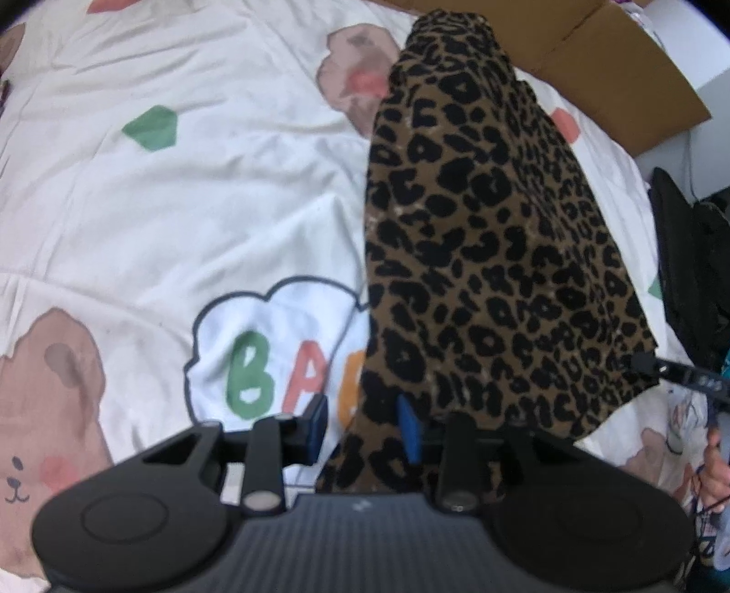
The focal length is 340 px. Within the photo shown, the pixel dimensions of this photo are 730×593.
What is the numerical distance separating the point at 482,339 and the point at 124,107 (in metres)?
0.316

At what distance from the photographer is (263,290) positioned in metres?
0.184

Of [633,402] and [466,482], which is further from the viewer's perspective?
[633,402]

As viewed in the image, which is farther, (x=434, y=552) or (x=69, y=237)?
(x=69, y=237)

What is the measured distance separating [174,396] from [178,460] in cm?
9.8

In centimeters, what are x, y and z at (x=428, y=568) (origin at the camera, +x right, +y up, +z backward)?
(1.1, -3.7, -4.0)

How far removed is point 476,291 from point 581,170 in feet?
0.716

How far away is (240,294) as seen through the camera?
0.180 m

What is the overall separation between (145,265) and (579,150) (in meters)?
0.422

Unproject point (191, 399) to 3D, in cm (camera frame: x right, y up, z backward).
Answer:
(-8.7, -4.3, -16.2)

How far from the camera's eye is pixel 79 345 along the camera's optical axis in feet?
0.490

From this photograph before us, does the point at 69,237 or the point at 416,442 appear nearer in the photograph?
the point at 416,442

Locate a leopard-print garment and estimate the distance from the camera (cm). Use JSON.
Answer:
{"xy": [492, 236], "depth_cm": 20.9}

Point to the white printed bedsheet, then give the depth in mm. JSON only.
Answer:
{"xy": [183, 205], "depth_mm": 184}

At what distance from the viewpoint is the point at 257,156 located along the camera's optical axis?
202 mm

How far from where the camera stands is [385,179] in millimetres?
204

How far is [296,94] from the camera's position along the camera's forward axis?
8.56 inches

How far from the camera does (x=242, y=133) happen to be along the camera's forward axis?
202 mm

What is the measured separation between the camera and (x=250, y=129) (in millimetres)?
203

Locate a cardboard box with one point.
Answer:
(616,69)
